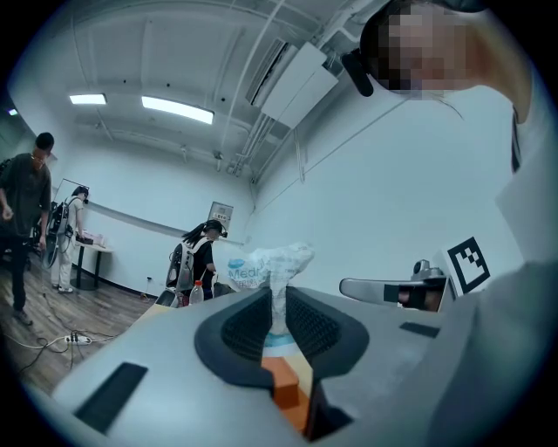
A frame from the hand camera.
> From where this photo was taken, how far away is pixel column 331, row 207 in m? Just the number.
0.99
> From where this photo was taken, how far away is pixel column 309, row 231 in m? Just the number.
1.17
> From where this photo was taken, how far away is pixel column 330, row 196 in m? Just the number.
1.03
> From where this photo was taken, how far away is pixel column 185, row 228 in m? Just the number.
2.27
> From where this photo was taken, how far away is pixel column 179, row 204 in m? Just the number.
2.26
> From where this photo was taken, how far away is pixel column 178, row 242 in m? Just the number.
2.20
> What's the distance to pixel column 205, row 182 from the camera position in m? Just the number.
2.59
